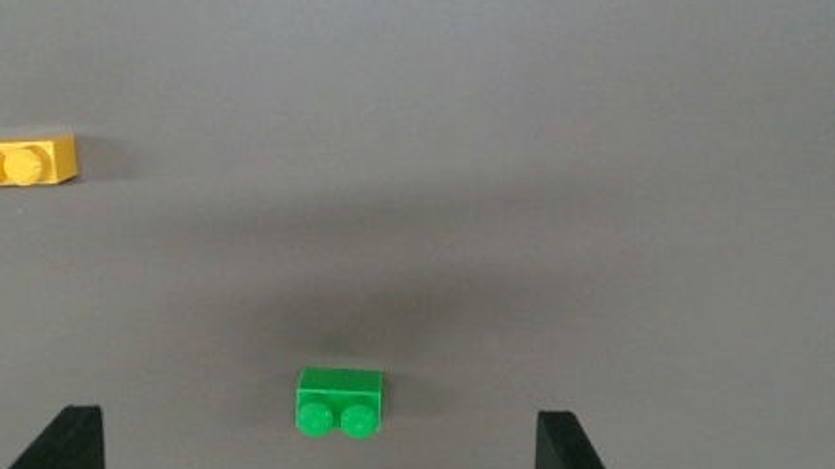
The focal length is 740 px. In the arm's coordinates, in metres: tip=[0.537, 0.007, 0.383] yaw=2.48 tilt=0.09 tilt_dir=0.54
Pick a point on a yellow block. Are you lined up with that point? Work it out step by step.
Yellow block: at (46, 159)
Spot straight below the gripper: (372, 141)
Offset right in the image: about -0.227 m
Offset up in the image: about -0.002 m
Image right, in the arm's axes = (cos(yaw), sin(yaw)) = (cos(2.48), sin(2.48)) = (-0.789, 0.614)
Image up, in the arm's axes = (-sin(yaw), cos(yaw)) = (-0.614, -0.789)
Move = offset right * image right + offset up * image up = -0.227 * (-0.789, 0.614) + (-0.002) * (-0.614, -0.789) = (0.180, -0.138) m
New position = tip + move = (0.537, 0.007) + (0.180, -0.138) = (0.717, -0.131) m
Length of the move = sqrt(0.180^2 + (-0.138)^2) = 0.227 m
Lined up (within 0.02 m)? 0.227 >= 0.02, so no
